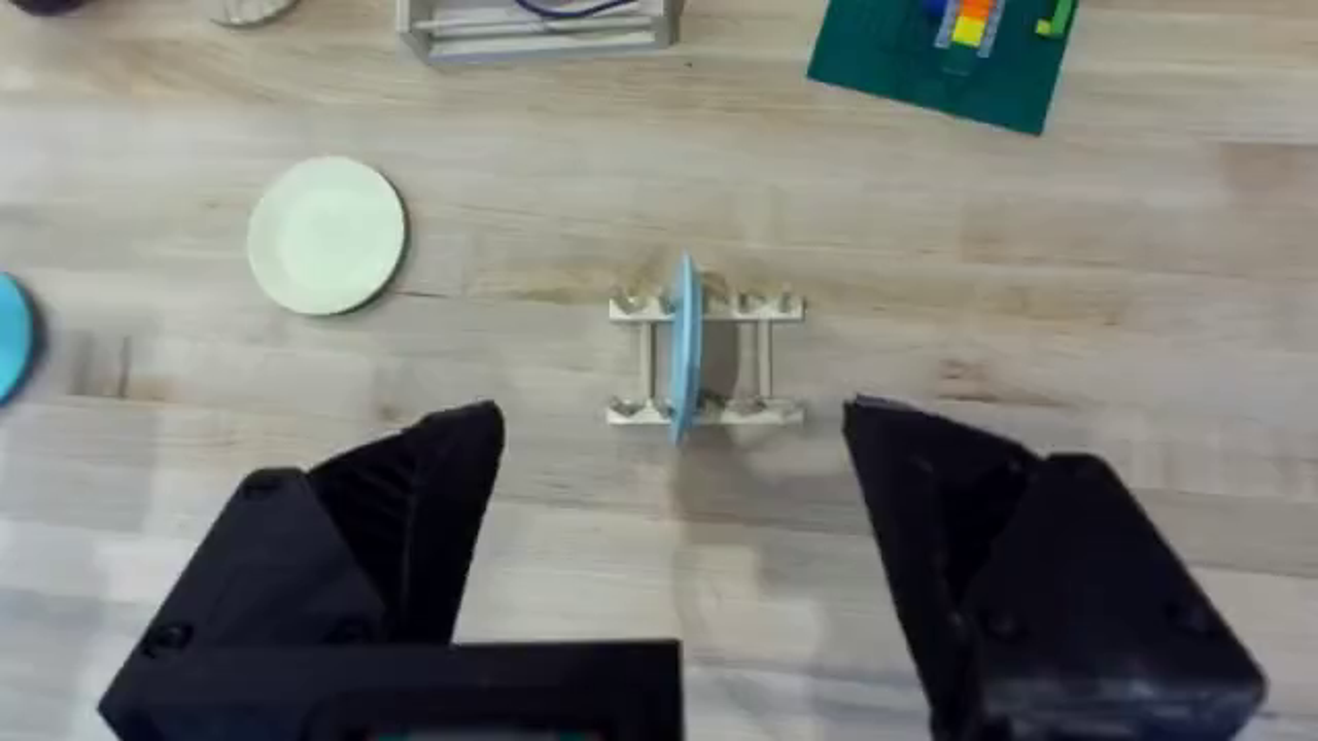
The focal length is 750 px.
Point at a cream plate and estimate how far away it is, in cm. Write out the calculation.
Location: (326, 229)
Opposite edges: (248, 235), (404, 235)
Size in the image = 404 - 248 = 156 px
Real size: about 11.8 cm
Depth = focal length * real size / size in the image = 750 * 11.8 / 156 = 56.7 cm
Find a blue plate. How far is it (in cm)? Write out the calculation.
Location: (15, 311)
Opposite edges: (16, 283), (16, 390)
Size in the image = 390 - 283 = 107 px
Real size: about 7.8 cm
Depth = focal length * real size / size in the image = 750 * 7.8 / 107 = 54.7 cm
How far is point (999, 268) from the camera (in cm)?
49.1
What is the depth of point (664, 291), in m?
0.510
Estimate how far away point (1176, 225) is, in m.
0.484
